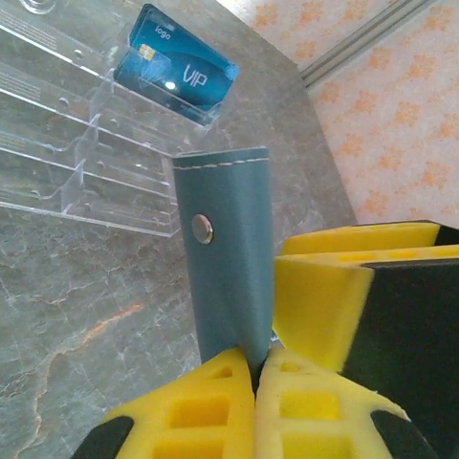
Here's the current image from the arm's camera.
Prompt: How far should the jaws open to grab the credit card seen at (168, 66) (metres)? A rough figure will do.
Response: Close to 0.06m.

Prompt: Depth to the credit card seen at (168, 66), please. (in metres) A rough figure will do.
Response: Its depth is about 0.28m.

